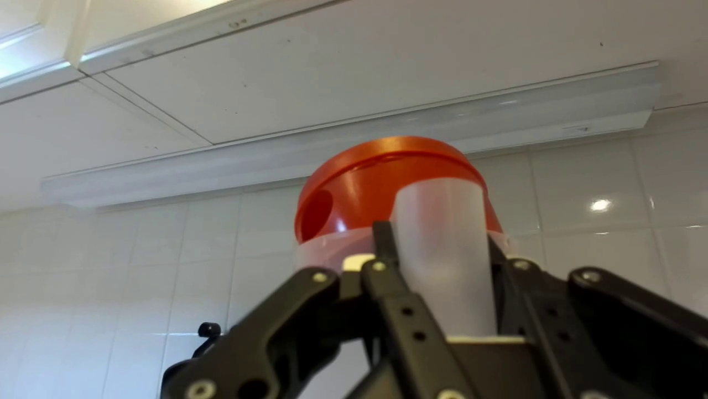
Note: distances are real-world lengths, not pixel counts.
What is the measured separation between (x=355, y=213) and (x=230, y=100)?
1.146 ft

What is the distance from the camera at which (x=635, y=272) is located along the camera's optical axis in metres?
0.44

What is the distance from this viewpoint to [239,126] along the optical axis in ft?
1.73

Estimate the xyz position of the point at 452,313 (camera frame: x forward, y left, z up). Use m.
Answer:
(0.129, -0.031, -0.036)

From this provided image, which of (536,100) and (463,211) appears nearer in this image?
(463,211)

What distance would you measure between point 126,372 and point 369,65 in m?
0.59

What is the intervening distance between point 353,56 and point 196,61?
0.16 metres

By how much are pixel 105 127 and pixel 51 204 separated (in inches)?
17.17

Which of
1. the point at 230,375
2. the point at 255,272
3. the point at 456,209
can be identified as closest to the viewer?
the point at 230,375

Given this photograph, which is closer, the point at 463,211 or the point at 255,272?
the point at 463,211

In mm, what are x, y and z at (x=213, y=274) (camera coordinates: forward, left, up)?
(637, 223, -117)

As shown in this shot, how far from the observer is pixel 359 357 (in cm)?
51.8

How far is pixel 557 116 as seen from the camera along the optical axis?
17.48 inches

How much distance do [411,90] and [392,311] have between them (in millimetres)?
380

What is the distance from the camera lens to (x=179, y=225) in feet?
2.28

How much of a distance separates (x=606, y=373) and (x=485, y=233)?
7.3 cm

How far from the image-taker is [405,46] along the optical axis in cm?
37.9

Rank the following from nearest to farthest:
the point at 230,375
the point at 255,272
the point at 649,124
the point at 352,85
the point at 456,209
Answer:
1. the point at 230,375
2. the point at 456,209
3. the point at 352,85
4. the point at 649,124
5. the point at 255,272

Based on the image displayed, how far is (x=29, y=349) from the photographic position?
2.392 ft

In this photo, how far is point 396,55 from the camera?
0.39 metres

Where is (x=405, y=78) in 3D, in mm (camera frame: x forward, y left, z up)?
(424, -52, 127)

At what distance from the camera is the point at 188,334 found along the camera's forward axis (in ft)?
2.02

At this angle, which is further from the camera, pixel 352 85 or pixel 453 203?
pixel 352 85
